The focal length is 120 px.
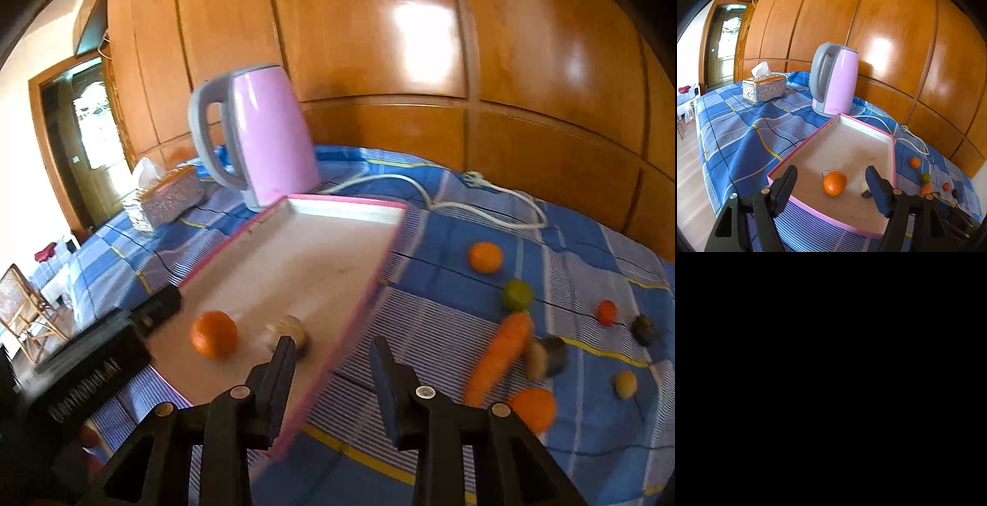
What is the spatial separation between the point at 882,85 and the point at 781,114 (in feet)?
1.445

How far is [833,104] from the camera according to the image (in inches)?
14.63

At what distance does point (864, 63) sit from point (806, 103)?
1.061ft

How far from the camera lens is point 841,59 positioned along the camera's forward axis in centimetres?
29.6

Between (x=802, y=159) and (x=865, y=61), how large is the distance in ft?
1.631

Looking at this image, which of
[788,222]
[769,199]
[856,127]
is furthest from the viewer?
[856,127]

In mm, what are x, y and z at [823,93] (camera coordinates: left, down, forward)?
(24, -126, 348)

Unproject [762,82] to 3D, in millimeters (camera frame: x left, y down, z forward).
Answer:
(247, -189, 347)

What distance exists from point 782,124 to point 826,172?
7.47 inches

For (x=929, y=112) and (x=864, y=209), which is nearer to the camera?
(x=864, y=209)

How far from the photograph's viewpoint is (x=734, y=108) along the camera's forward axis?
0.331m

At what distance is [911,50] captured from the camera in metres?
0.325

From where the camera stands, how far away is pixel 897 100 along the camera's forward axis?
1.525 ft

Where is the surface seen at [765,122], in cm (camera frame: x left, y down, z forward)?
(17.3, -3.3, 28.2)

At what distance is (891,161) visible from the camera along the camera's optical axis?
24.3cm

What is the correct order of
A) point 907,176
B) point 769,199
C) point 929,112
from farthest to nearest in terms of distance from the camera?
point 929,112
point 907,176
point 769,199

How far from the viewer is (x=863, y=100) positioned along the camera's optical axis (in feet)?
1.710

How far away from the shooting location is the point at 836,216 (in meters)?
0.146

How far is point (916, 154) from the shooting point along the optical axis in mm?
336

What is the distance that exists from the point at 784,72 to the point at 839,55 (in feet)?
1.813

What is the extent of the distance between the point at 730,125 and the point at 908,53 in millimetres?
711

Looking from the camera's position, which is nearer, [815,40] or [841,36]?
[841,36]

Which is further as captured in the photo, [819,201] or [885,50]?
[885,50]
